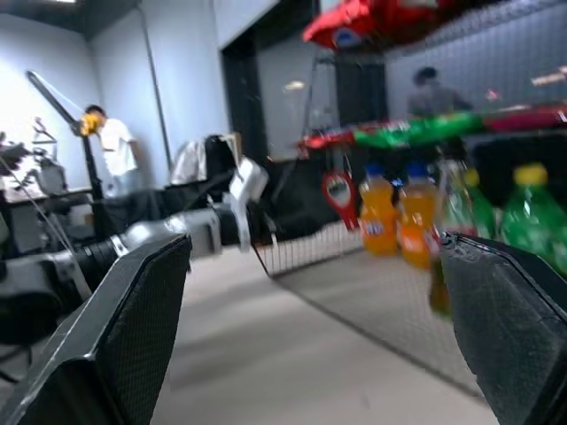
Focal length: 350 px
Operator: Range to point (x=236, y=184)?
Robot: About 47.0 cm from the camera.
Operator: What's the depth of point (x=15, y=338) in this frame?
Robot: 32.7 cm.
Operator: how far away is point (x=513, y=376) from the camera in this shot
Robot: 6.7 cm, roughly.
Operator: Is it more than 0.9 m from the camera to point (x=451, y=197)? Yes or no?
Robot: No
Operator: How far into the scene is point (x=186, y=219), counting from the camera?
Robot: It's 44.1 cm away.
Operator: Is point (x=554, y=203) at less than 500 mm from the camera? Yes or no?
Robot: Yes
